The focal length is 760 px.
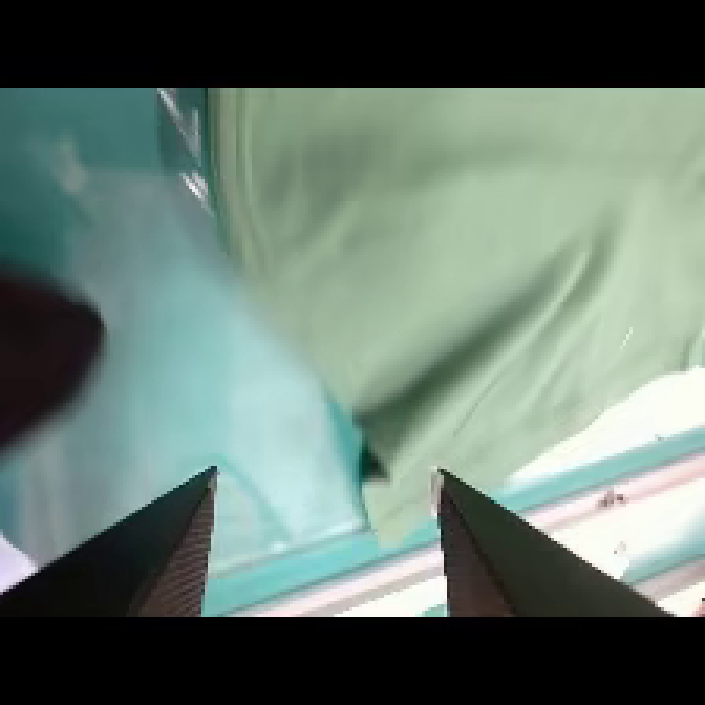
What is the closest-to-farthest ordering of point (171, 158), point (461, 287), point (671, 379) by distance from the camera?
point (171, 158) < point (461, 287) < point (671, 379)

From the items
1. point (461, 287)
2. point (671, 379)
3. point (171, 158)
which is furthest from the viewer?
point (671, 379)

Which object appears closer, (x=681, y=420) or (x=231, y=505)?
(x=231, y=505)

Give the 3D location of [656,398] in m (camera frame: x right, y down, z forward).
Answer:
(0.164, 0.017, 0.379)

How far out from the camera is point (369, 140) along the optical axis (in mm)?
220

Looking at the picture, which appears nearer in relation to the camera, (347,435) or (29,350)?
(29,350)

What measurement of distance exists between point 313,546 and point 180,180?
0.18m

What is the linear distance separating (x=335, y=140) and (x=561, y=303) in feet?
0.43

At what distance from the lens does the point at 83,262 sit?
203 mm

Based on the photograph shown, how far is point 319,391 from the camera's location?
272mm

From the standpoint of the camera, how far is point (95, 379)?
22.7 cm

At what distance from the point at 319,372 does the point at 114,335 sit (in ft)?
0.25

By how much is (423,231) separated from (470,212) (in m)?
0.02

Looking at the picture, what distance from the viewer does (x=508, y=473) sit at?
36.0 cm

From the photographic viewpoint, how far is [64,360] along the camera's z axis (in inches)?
8.52

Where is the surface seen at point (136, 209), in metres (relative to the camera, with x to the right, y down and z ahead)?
(-0.051, -0.041, 0.201)

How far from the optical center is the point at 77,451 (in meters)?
0.24

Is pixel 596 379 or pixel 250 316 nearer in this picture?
pixel 250 316

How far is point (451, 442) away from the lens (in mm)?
324

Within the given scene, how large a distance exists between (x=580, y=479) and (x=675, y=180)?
0.550 feet

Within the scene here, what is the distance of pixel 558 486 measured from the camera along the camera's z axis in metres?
0.39

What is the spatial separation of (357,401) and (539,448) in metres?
0.12

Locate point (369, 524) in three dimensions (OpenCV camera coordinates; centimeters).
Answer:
(1.8, 7.1, 33.5)
